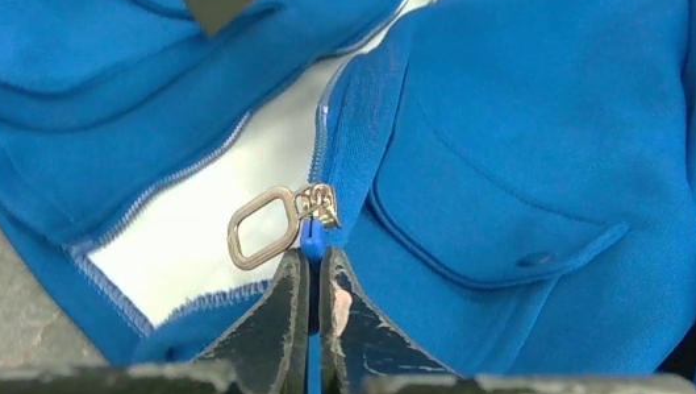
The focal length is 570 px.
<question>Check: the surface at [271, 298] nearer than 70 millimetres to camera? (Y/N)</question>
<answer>N</answer>
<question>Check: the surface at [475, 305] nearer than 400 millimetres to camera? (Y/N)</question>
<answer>Y</answer>
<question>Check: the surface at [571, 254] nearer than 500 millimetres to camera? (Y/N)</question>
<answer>Y</answer>
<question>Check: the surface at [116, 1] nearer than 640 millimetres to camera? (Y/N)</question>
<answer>Y</answer>
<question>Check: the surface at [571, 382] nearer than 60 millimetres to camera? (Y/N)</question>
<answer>Y</answer>
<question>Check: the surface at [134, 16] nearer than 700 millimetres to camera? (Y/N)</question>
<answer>Y</answer>
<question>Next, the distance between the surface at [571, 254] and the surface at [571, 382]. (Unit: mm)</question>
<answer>Roughly 230 millimetres in a straight line.</answer>
